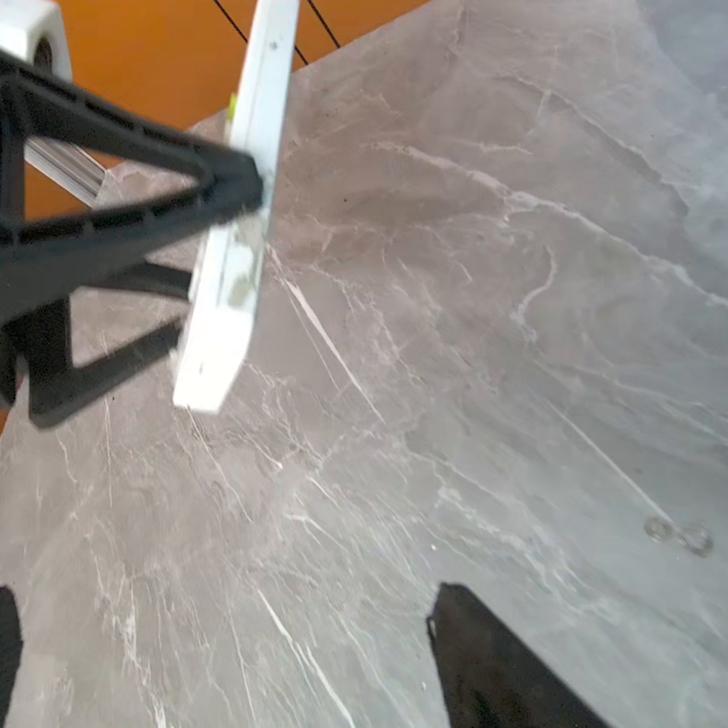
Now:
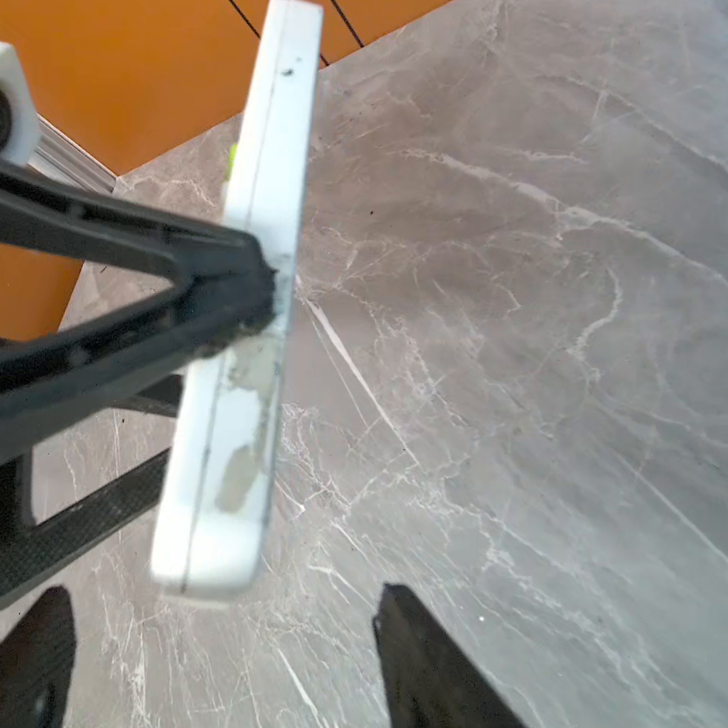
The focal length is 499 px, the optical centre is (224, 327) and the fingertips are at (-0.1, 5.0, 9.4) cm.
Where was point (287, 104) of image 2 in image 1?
[273, 69]
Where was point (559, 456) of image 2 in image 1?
[501, 406]
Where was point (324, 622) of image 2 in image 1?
[298, 563]
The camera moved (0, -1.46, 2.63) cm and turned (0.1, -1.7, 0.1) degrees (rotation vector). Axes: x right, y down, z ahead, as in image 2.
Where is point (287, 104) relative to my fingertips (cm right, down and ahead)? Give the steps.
In image 1: (273, 69)
Lens distortion: small, but non-square pixels can throw off triangulation
Depth ≈ 10.8 cm
Right of the camera ≈ 1.4 cm
Down from the camera ≈ -4.5 cm
Offset = (right, down, depth) - fingertips = (1.4, -4.5, 10.8) - (-0.1, 5.0, 9.4) = (1.5, -9.5, 1.4) cm
Is that point where the fingertips would close? no
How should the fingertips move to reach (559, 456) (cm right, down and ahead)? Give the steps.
In image 1: (501, 406)
Lens distortion: small
With the camera's turn undone = (501, 406) rotated by (-0.1, 1.7, -0.1) degrees = (521, 408)
Disparity in y = 408 - 456 = -48 px
Pixels from centre = 408 - 327 = 81 px
Depth = (focal length · move down - pixels from centre · move ahead) / disparity = (499 · (-1.46) - 81 · 2.63) / (-48) = (-728.54 - 213.03) / (-48) = -941.57 / (-48) = 19.6 cm
Right of the camera ≈ 13.2 cm
Down from the camera ≈ 4.8 cm
Offset = (right, down, depth) - fingertips = (13.2, 4.8, 19.6) - (-0.1, 5.0, 9.4) = (13.3, -0.2, 10.2) cm
Is that point where the fingertips would close? no
